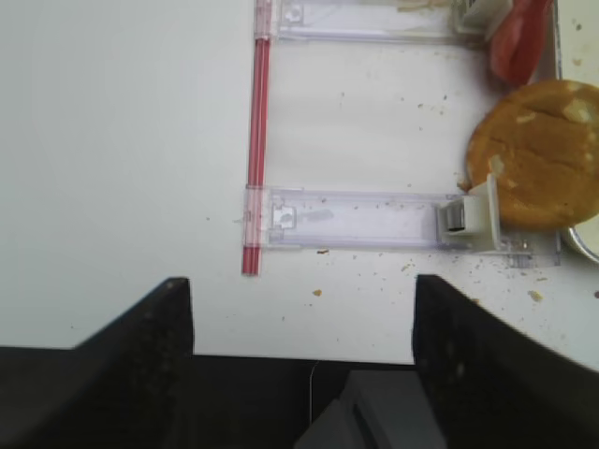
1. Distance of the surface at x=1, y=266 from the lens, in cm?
28.5
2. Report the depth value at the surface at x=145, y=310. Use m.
0.097
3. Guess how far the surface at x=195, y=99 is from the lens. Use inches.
11.9
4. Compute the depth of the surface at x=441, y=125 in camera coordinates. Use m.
0.301
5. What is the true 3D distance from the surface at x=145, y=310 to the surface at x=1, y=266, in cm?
24.2
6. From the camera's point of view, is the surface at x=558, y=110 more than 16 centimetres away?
Yes
